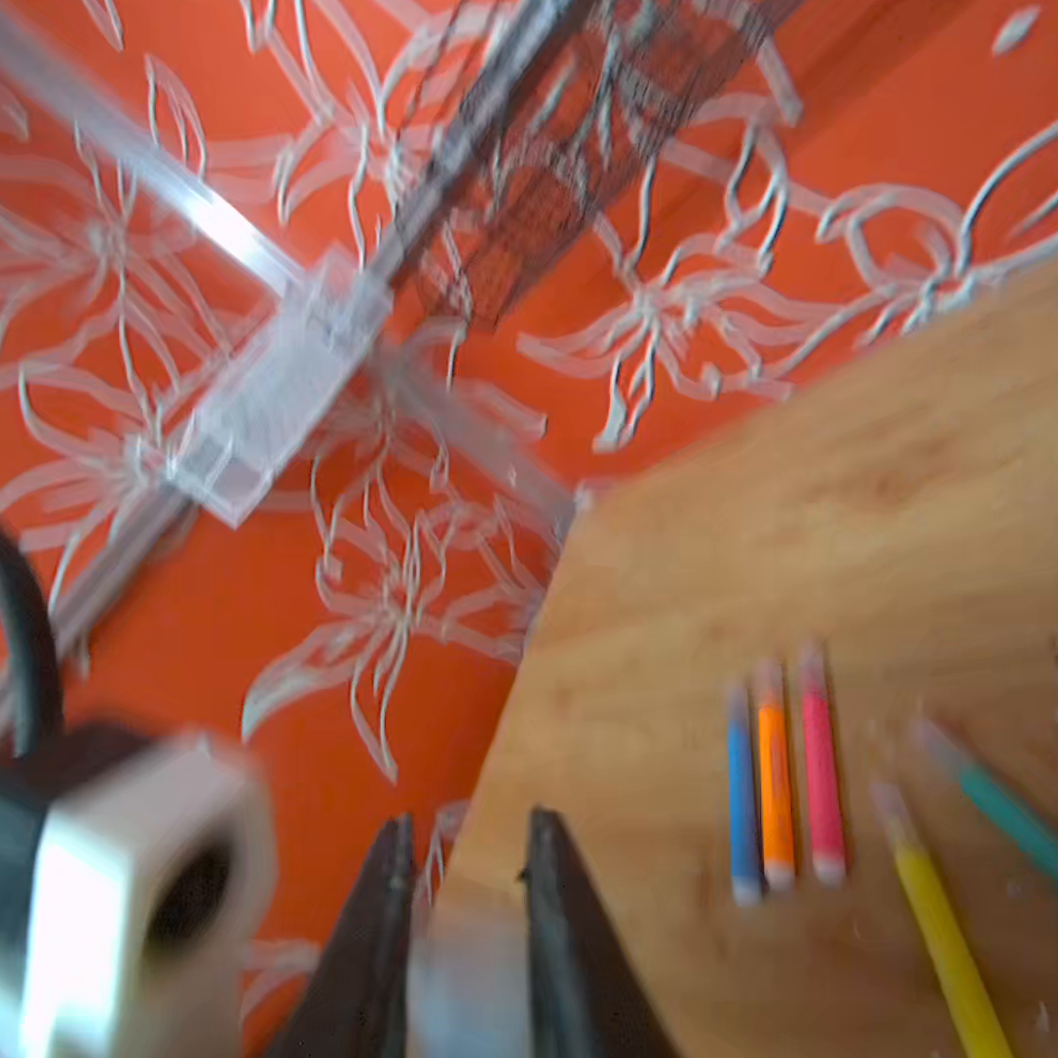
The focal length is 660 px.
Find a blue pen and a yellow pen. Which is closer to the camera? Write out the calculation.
Blue pen: at (742, 788), depth ≈ 40.4 cm
Yellow pen: at (970, 1007), depth ≈ 25.9 cm
Comparison: 25.9 < 40.4
Closer to the camera: yellow pen
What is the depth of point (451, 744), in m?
0.743
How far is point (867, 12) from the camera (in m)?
0.448
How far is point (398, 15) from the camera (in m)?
0.563
